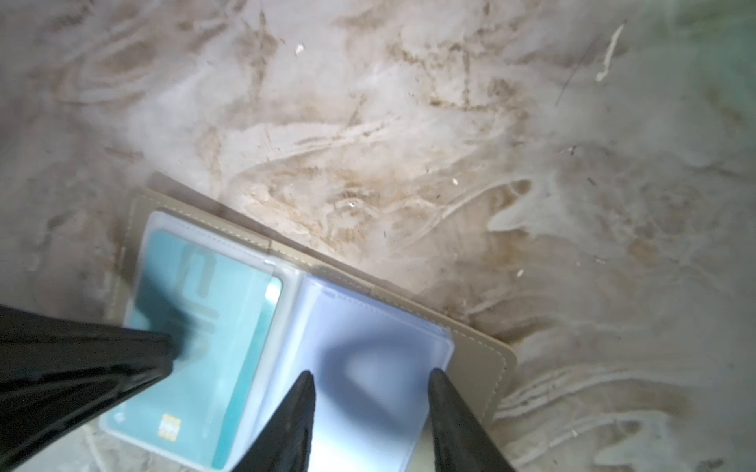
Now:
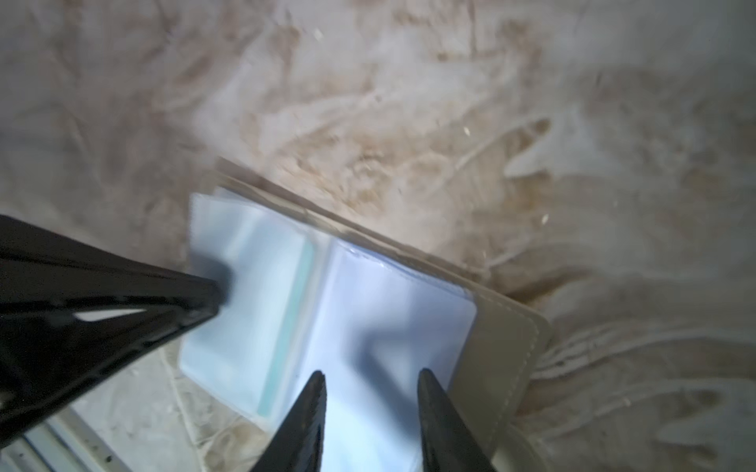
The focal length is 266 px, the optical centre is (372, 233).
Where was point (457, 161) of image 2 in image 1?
[444, 209]
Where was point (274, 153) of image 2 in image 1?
[238, 176]
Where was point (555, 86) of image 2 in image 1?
[537, 151]
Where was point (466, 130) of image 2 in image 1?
[454, 180]
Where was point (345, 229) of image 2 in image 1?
[323, 269]
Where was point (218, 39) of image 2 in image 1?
[165, 26]
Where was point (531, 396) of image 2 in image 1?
[498, 433]
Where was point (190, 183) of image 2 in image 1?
[121, 198]
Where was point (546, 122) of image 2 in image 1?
[527, 183]
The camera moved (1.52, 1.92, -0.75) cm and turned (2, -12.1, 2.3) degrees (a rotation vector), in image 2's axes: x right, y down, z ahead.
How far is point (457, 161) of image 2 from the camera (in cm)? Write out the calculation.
Same point in image 1: (444, 209)
Lens distortion: small
Without the rotation = (444, 209) rotated by (-2, 12.1, -2.3) degrees = (508, 212)
Parallax in x = 508 - 457 = 51 px
Pixels from centre = 508 - 372 = 136 px
Depth = (focal length * move right - pixels from centre * move ahead) / parallax = (266 * 1.52 - 136 * (-0.75)) / 51 = (404.32 - (-102)) / 51 = 506.32 / 51 = 9.9 cm
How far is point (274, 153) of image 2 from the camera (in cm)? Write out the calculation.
Same point in image 1: (238, 176)
Lens distortion: small
Without the rotation = (238, 176) rotated by (-2, 12.1, -2.3) degrees = (301, 194)
Parallax in y = 194 - 153 = 41 px
Pixels from centre = 194 - 233 = -39 px
Depth = (focal length * move down - pixels from centre * move ahead) / parallax = (266 * 1.92 - (-39) * (-0.75)) / 41 = (510.72 - 29.25) / 41 = 481.47 / 41 = 11.7 cm
